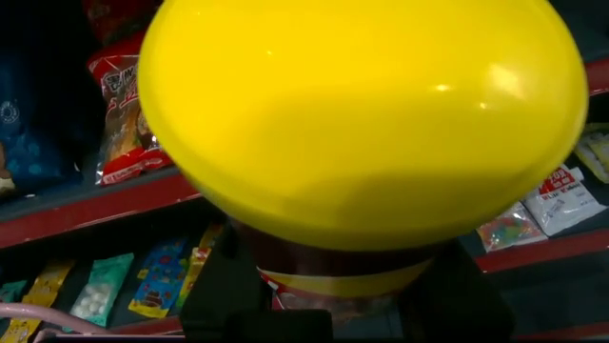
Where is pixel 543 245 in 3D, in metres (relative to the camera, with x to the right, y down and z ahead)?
(0.498, 0.142, 0.648)

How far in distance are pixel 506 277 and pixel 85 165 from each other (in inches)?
45.38

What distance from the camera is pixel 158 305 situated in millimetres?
809

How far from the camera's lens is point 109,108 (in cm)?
51.3

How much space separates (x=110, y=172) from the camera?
490 millimetres

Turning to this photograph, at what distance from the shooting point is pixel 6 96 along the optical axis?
48.7cm

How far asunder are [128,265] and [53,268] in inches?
10.72

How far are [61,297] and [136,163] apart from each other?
0.719 m

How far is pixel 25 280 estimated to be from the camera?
96.4cm

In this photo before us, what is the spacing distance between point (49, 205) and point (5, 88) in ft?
0.659

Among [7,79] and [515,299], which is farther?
[515,299]

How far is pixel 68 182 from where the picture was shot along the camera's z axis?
1.723 ft

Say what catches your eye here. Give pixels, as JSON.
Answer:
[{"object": "chip can", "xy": [362, 113]}]

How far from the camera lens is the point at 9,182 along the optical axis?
50.6 centimetres

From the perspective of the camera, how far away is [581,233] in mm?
638

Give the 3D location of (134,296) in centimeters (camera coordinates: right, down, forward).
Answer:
(-47.3, 32.6, 83.8)

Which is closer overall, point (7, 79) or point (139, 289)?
point (7, 79)
